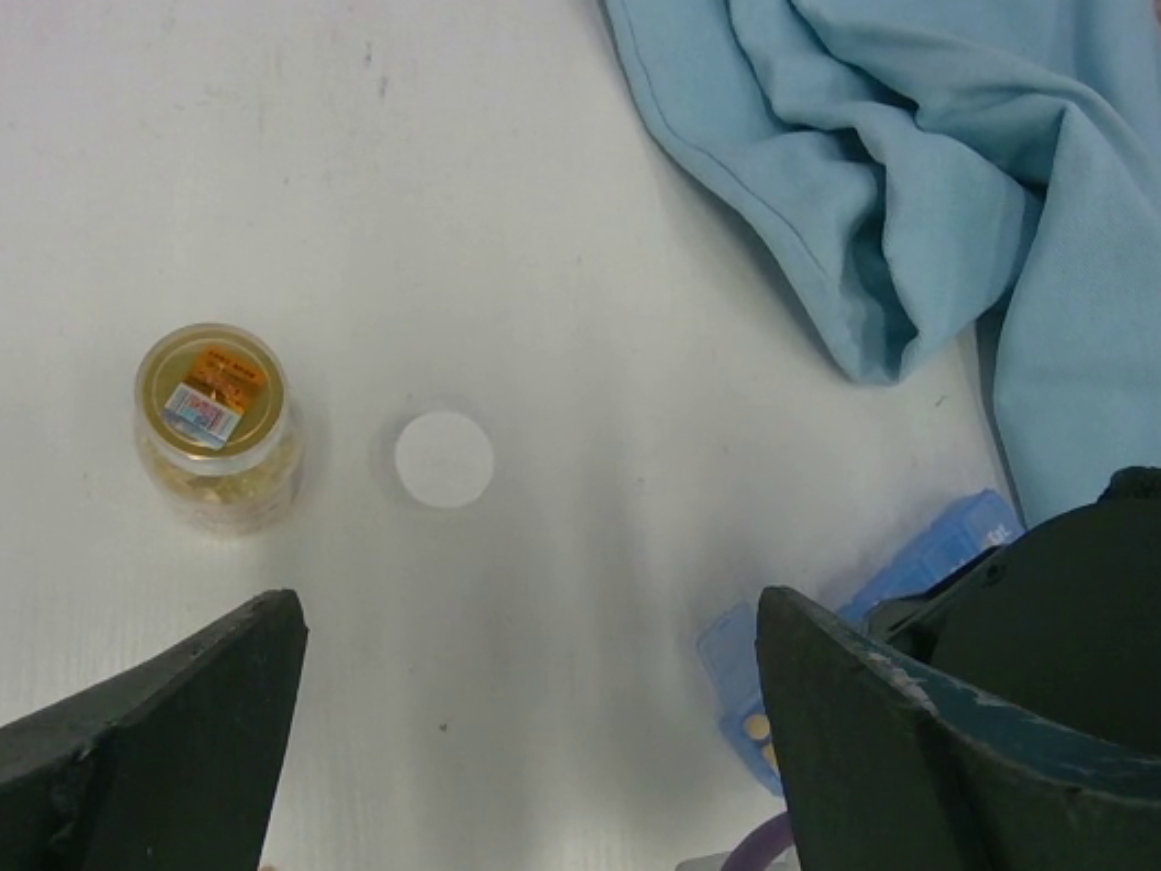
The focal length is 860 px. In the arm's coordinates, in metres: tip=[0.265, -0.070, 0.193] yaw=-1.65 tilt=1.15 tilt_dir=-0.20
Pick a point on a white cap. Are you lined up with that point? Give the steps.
White cap: at (443, 456)
Going straight down, the gripper lands at: (402, 664)
Error right in the picture ≈ 0.013 m
Error up in the picture ≈ 0.081 m
Picture right, in the arm's axes = (cos(yaw), sin(yaw)) = (cos(-1.65), sin(-1.65)) = (-0.079, -0.997)
Picture up, in the arm's axes = (-sin(yaw), cos(yaw)) = (0.997, -0.079)
Move = error right × picture right + error up × picture up = 0.013 × (-0.079, -0.997) + 0.081 × (0.997, -0.079) = (0.080, -0.019) m
Target = tip + move = (0.265, -0.070) + (0.080, -0.019) = (0.345, -0.089) m
Length of the move = √(0.080² + (-0.019)²) = 0.082 m
Lined up (within 0.02 m)? 0.082 ≥ 0.02, so no
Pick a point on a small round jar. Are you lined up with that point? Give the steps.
Small round jar: at (216, 423)
Going straight down, the gripper lands at: (402, 664)
Error right in the picture ≈ -0.063 m
Error up in the picture ≈ 0.057 m
Picture right, in the arm's axes = (cos(yaw), sin(yaw)) = (cos(-1.65), sin(-1.65)) = (-0.079, -0.997)
Picture up, in the arm's axes = (-sin(yaw), cos(yaw)) = (0.997, -0.079)
Move = error right × picture right + error up × picture up = -0.063 × (-0.079, -0.997) + 0.057 × (0.997, -0.079) = (0.062, 0.058) m
Target = tip + move = (0.265, -0.070) + (0.062, 0.058) = (0.327, -0.012) m
Length of the move = √(0.062² + 0.058²) = 0.085 m
Lined up (within 0.02 m)? 0.085 ≥ 0.02, so no
